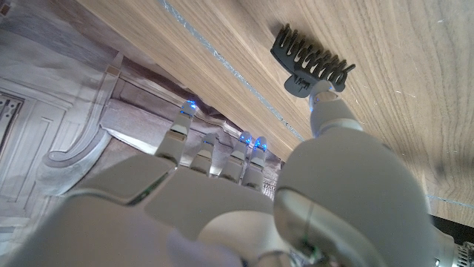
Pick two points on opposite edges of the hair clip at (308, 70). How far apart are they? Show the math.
Actual span ~ 10.8 cm
Opposite edges: (271, 48), (342, 91)
Apparent span = sqrt((342 - 271)**2 + (91 - 48)**2) = 83 px
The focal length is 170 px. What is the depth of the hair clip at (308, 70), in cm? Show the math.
Depth = focal length * actual span / apparent span = 170 * 10.8 / 83 = 22.1 cm
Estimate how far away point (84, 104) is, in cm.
37.0
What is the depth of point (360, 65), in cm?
21.4
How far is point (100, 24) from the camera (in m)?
0.41
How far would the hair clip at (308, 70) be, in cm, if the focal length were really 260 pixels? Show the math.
Depth = focal length * actual span / apparent span = 260 * 10.8 / 83 = 33.8 cm
